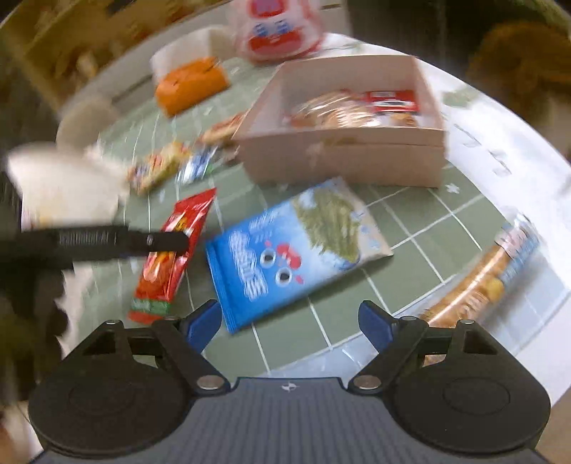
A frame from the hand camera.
[request] How far does the camera sit from the box at (342, 157) (centimeters)?
[reply] 23.3
[request] The spot at pixel (410, 89) and the blue seaweed snack bag at (293, 250): which of them is farther from the lens?
[reply] spot at pixel (410, 89)
[request] Say the depth of the spot at pixel (345, 271). In centimeters, please.
[reply] 20.5
[request] Less than 46 cm from the camera: is that where the spot at pixel (332, 124) is?
[reply] Yes
[request] How much distance separates the camera from the spot at pixel (321, 125) (centimeters)?
[reply] 29.2
